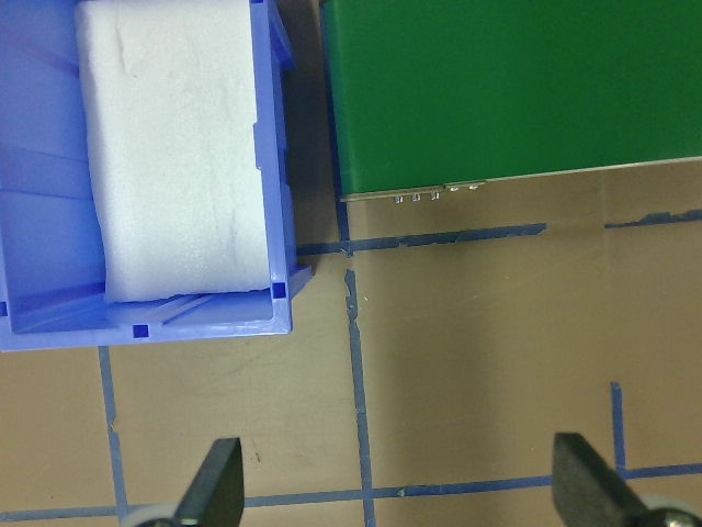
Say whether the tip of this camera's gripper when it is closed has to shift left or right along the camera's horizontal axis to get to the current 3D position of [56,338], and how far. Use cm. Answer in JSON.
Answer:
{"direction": "left", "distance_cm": 21.4}

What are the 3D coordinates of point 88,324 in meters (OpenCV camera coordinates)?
(-0.190, 0.042, 0.363)

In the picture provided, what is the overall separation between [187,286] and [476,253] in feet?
0.858

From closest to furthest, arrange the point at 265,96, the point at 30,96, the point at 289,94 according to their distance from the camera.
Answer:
the point at 265,96, the point at 30,96, the point at 289,94

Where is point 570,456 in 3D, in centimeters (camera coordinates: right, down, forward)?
(5.6, 4.9, 13.2)

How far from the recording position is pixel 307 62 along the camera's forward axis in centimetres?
46.1

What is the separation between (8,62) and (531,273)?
0.452 meters

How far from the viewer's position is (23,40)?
0.377m

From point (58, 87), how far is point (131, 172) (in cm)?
8.6

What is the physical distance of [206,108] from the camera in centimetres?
43.2

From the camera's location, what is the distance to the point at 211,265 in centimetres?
44.1

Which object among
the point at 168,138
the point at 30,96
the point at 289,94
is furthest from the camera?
the point at 289,94

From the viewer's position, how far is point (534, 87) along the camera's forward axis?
0.389 meters

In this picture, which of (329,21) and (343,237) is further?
(343,237)

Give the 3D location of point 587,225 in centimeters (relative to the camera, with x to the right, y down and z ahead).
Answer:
(21.4, -3.7, 46.6)

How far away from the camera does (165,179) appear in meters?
0.436

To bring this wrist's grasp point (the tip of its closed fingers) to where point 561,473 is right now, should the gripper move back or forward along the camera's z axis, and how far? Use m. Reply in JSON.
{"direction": "back", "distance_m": 0.021}

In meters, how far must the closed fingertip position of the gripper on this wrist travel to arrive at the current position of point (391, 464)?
0.353

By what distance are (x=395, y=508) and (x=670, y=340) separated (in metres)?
0.304

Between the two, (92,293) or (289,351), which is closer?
(92,293)

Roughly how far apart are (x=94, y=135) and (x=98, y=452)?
0.300 meters

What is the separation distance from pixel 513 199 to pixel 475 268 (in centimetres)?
7.2

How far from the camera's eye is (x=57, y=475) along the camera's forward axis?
49.6 centimetres

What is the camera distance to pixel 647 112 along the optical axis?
39.0 centimetres

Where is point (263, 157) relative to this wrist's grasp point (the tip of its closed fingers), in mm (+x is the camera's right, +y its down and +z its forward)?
(-71, -128, 171)

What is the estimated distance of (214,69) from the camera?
1.412ft

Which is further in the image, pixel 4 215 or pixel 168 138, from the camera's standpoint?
pixel 168 138
